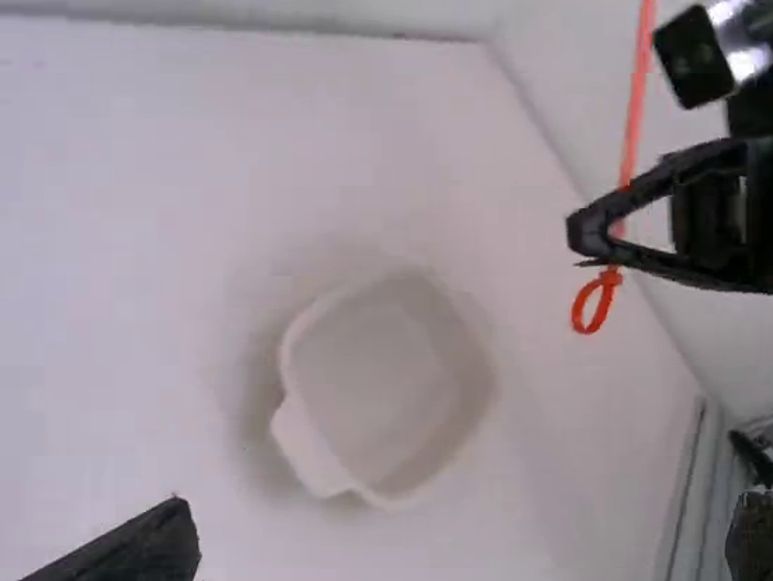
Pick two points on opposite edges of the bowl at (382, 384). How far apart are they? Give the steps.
Actual size ~ 14.3 cm
Edges: (321, 298), (429, 476)
Apparent size = sqrt((429 - 321)**2 + (476 - 298)**2) = 208 px
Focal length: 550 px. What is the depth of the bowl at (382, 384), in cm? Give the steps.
Distance = focal length * actual size / apparent size = 550 * 14.3 / 208 = 37.8 cm
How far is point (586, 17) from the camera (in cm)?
81.5
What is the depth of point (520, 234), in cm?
69.6
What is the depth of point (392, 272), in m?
0.42
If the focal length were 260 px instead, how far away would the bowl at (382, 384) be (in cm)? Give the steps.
Distance = focal length * actual size / apparent size = 260 * 14.3 / 208 = 17.9 cm
